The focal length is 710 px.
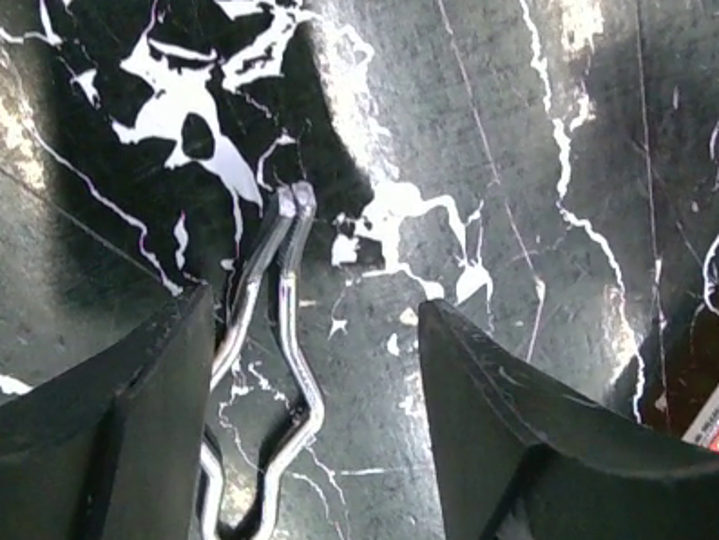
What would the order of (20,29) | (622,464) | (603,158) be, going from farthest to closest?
1. (603,158)
2. (20,29)
3. (622,464)

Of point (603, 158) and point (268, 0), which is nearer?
point (268, 0)

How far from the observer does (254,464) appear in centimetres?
18.2

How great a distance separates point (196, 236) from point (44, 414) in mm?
69

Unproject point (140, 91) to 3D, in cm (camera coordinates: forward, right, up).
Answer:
(12.8, -4.1, 3.3)

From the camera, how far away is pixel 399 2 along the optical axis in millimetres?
133

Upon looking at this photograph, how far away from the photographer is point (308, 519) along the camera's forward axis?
19.7 cm

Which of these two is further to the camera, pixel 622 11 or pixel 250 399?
pixel 250 399

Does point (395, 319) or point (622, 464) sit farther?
point (395, 319)

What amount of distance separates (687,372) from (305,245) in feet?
0.410

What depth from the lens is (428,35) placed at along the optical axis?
0.138 metres

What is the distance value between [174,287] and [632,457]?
10.6 cm

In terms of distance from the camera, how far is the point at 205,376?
138 millimetres

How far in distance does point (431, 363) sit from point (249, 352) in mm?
49

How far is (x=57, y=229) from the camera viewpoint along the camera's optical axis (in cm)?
13.7

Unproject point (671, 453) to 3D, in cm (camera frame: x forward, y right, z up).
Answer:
(7.3, 3.1, -1.8)

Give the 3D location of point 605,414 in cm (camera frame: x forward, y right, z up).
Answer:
(8.9, 3.0, -1.7)

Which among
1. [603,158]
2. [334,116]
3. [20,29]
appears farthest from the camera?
[603,158]

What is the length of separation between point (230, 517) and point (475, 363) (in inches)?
4.35

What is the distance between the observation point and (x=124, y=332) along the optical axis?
15.3cm

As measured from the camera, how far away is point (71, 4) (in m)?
0.118

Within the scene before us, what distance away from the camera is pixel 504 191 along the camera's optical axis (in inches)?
6.35

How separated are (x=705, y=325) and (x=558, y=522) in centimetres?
15.6
